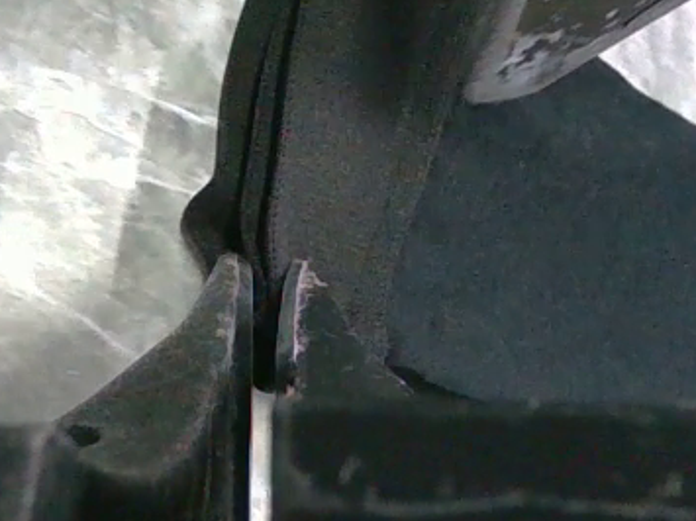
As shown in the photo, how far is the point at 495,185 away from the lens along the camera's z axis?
0.191 meters

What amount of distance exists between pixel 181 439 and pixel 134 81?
0.092m

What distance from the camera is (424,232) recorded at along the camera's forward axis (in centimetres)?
18.2

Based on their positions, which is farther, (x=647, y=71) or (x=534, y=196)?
(x=647, y=71)

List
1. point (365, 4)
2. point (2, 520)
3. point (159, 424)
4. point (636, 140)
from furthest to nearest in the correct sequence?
point (636, 140), point (365, 4), point (159, 424), point (2, 520)

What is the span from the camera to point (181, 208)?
158 millimetres

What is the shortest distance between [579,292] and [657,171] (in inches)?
1.57

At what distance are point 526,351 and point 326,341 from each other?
10.0 centimetres

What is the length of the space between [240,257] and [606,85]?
4.35 inches

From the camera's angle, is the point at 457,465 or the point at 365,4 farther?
the point at 365,4

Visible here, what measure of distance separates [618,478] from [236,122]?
5.17 inches

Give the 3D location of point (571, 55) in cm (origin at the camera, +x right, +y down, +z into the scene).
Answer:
(3.6, -3.3, 13.7)

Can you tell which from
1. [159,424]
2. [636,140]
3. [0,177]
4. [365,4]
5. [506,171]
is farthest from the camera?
[636,140]

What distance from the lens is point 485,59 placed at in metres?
0.131

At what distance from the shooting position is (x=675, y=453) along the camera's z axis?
35 millimetres

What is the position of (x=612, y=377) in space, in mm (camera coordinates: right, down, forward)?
(64, 28, 213)

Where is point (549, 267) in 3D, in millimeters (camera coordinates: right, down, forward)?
(47, 1, 201)

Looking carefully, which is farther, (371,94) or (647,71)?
(647,71)

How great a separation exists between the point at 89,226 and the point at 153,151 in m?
0.018

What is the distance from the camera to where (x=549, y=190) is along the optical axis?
0.654ft

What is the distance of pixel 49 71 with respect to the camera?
5.62 inches

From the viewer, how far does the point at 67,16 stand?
0.470 ft

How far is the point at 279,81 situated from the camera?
155 millimetres
